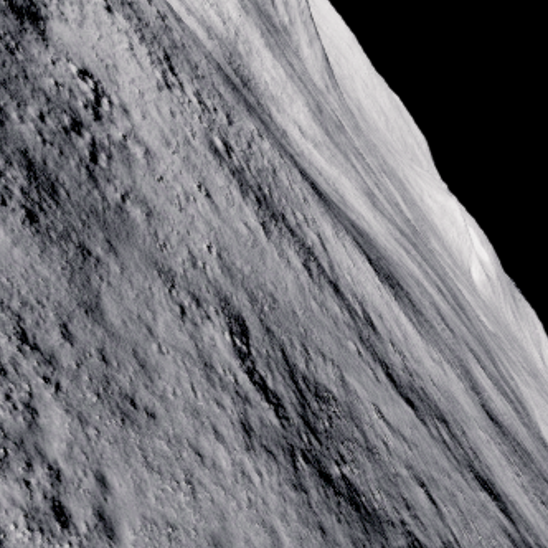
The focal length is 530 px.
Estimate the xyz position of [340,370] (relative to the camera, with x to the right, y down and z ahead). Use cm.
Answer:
(309, 433, 2329)

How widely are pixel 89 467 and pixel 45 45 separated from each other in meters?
16.1

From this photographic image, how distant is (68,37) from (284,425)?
17.2 metres

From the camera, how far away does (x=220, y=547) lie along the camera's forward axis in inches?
409

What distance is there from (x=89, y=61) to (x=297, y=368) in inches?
575

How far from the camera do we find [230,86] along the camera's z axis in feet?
148

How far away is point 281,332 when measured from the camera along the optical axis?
20663 mm

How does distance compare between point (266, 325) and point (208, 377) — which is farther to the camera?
point (266, 325)

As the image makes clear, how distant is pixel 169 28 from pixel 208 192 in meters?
19.8

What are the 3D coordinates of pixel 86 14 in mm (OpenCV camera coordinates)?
(-8178, -11715, 25981)

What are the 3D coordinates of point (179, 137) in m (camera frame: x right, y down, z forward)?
(-4.16, -6.26, 25.68)

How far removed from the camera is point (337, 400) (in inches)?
811

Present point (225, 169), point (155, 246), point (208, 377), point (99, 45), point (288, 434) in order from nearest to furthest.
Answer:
point (208, 377), point (288, 434), point (155, 246), point (99, 45), point (225, 169)

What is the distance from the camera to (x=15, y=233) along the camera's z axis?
12.6m

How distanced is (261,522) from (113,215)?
9571 mm

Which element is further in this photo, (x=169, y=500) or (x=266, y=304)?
(x=266, y=304)

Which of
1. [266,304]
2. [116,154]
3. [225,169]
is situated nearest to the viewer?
[116,154]

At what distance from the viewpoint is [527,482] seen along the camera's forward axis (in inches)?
1690

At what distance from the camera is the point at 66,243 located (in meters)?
13.8

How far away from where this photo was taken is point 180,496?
10.6 metres

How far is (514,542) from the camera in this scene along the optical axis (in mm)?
26813

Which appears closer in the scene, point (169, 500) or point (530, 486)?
point (169, 500)

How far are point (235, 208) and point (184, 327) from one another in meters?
11.6
